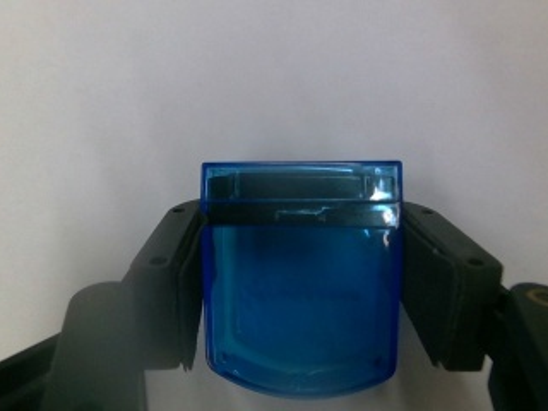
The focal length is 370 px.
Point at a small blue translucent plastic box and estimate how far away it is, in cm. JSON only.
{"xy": [302, 233], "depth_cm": 7.9}
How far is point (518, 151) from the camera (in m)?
0.107
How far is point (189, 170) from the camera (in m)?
0.125
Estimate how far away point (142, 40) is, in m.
0.132
